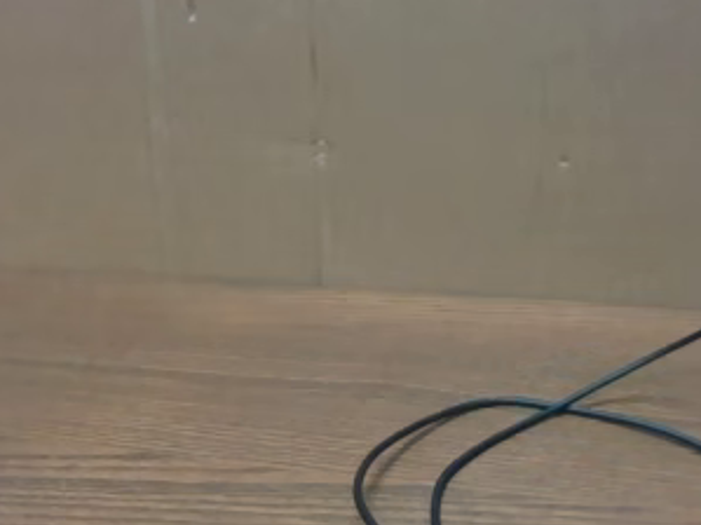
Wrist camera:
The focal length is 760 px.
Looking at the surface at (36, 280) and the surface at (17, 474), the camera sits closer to the surface at (17, 474).
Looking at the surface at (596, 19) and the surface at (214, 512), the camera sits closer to the surface at (214, 512).
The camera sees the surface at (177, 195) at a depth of 66.6 cm.
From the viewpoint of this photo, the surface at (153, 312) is 62.2 cm away.
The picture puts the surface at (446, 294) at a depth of 64.1 cm.
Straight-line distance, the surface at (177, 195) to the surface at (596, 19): 36.4 cm.
